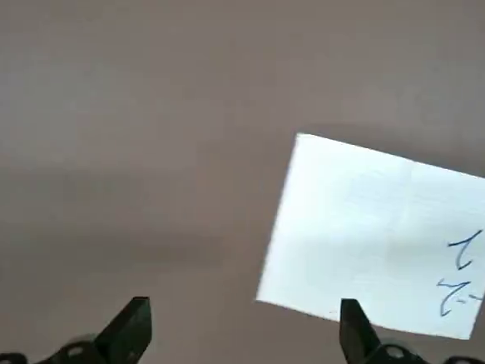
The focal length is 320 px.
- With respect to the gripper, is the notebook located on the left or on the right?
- right
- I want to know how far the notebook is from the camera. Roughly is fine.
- 38 centimeters
